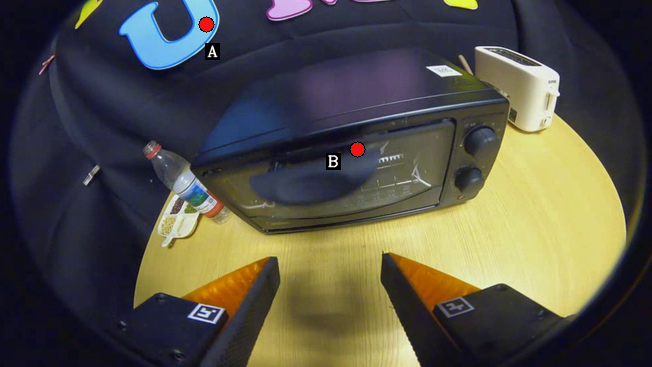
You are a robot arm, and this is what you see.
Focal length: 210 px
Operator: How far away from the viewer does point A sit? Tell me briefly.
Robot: Depth: 14.2 inches.
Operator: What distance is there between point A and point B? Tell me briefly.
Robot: Straight line: 25.1 inches.
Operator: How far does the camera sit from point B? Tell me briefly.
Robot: 6.3 inches from the camera.
